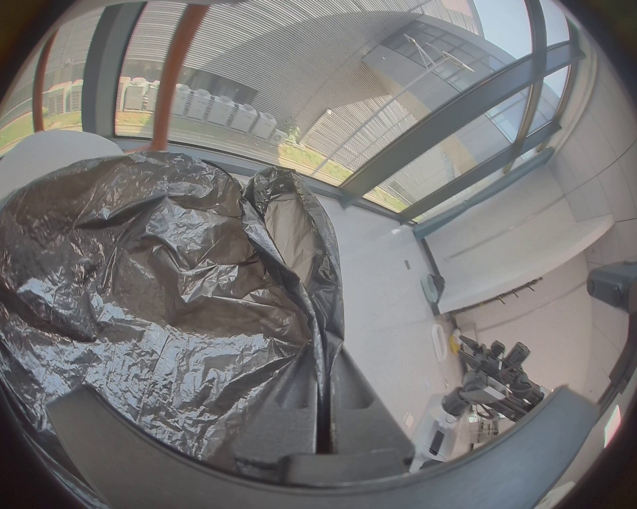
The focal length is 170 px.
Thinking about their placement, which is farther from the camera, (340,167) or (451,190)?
(451,190)

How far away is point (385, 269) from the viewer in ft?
4.700

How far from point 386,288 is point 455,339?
2387mm

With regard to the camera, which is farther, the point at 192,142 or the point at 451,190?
the point at 451,190

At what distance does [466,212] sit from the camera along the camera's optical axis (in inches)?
83.90

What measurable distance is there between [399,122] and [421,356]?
1915 millimetres

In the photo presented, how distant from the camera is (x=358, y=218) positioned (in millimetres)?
1456

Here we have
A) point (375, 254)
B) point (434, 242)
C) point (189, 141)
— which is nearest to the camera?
point (189, 141)

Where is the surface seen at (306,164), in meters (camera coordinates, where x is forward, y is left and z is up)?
(0.989, 0.070, 0.561)

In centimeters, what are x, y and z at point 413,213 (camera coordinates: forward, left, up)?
(214.4, -131.3, 56.4)

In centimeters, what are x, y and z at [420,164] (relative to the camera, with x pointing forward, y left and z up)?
(132.0, -93.8, 82.4)

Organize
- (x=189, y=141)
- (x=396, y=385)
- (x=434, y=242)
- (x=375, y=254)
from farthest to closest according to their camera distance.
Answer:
(x=434, y=242), (x=375, y=254), (x=396, y=385), (x=189, y=141)

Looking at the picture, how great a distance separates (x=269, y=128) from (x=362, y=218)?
1075mm

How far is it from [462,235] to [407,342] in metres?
2.066

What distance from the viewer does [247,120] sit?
597 millimetres

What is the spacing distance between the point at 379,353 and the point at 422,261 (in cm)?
198.3

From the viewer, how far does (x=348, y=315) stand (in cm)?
91.5

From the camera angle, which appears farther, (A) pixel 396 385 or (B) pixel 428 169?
(B) pixel 428 169

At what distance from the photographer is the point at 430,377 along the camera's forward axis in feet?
4.395

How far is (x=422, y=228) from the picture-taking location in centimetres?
259.0

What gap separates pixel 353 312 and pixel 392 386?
62.5 centimetres

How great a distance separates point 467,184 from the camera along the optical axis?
62.63 inches

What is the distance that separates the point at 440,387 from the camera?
57.14 inches
